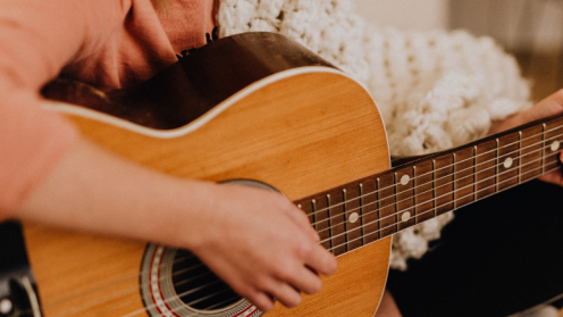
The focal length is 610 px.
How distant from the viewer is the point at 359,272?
72 centimetres

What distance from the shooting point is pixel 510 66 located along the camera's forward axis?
1121 mm

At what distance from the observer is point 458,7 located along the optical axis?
2.59 meters

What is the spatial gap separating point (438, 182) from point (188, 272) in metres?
0.31

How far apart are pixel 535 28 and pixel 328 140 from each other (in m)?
2.20

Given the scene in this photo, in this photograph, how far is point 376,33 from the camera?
115cm

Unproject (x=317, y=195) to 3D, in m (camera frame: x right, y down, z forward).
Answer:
(0.04, 0.04, 0.66)

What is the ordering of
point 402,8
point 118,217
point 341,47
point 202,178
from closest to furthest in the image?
1. point 118,217
2. point 202,178
3. point 341,47
4. point 402,8

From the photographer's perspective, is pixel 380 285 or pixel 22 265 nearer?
pixel 22 265

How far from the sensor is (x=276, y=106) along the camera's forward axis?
0.63 m

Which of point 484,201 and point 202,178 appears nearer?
point 202,178

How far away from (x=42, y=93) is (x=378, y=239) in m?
0.39

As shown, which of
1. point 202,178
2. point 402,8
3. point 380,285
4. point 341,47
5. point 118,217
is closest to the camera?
point 118,217

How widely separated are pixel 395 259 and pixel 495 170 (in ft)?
0.66

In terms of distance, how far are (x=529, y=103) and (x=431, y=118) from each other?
0.69 ft

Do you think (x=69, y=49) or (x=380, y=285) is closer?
(x=69, y=49)

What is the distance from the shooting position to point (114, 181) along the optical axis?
1.67ft

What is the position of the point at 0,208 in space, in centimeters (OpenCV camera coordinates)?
(-20, 4, 47)

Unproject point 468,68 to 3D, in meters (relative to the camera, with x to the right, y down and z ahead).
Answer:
(0.34, -0.16, 1.07)

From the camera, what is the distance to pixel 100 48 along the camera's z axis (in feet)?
2.17

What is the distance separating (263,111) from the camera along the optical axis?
0.63m

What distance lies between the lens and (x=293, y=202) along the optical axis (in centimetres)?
65

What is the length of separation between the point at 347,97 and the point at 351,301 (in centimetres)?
25
